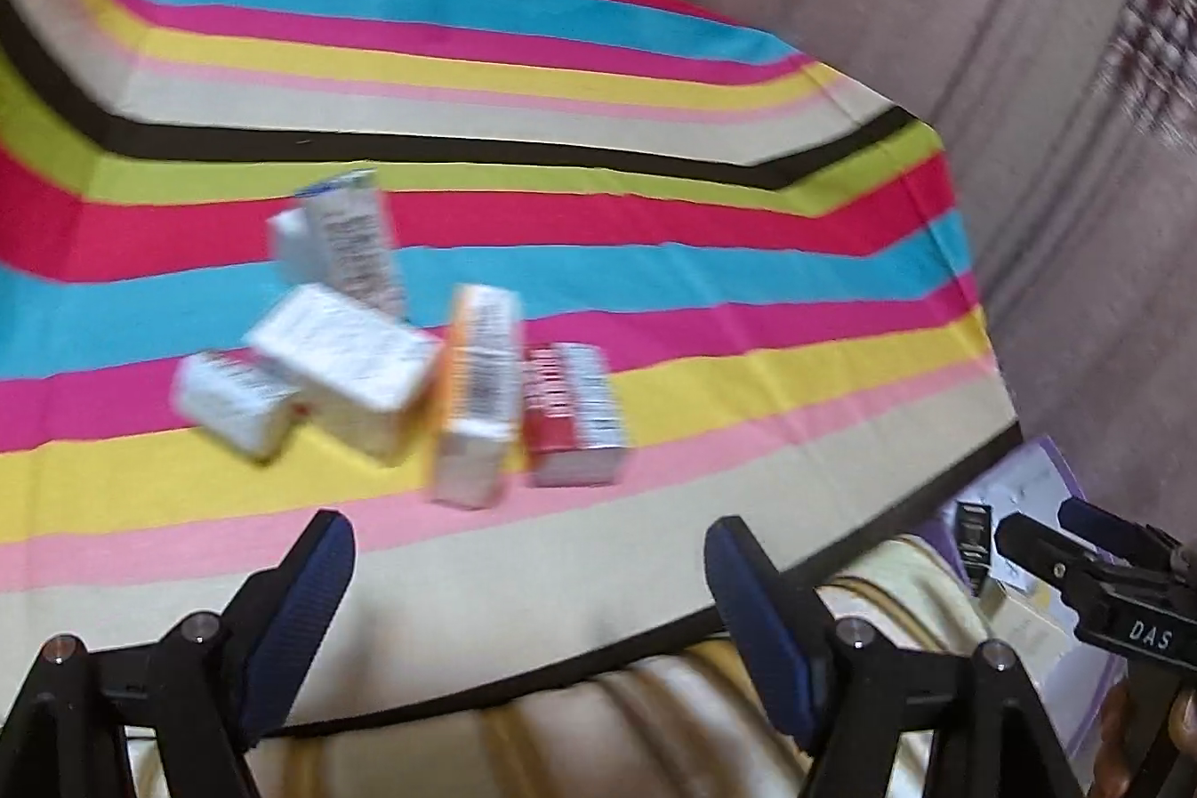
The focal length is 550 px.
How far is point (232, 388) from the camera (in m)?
0.176
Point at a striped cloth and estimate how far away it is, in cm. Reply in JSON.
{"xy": [693, 199], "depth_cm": 43.3}
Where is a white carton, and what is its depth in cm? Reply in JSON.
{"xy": [357, 364], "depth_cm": 18.5}
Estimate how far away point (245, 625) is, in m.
0.072
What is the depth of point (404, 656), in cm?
16.1
